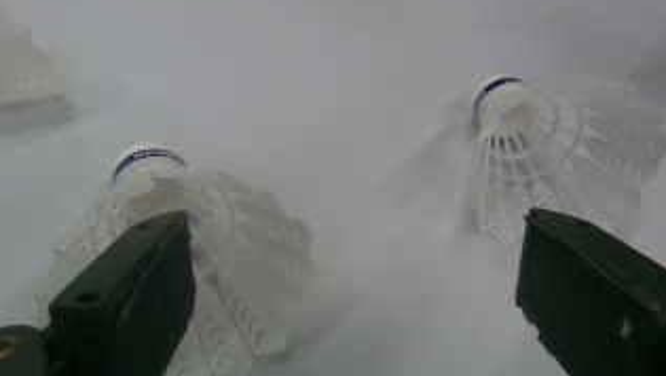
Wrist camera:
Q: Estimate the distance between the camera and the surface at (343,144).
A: 199 mm.
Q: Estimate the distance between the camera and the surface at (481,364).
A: 134 mm.
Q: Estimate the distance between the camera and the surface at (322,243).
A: 159 mm.
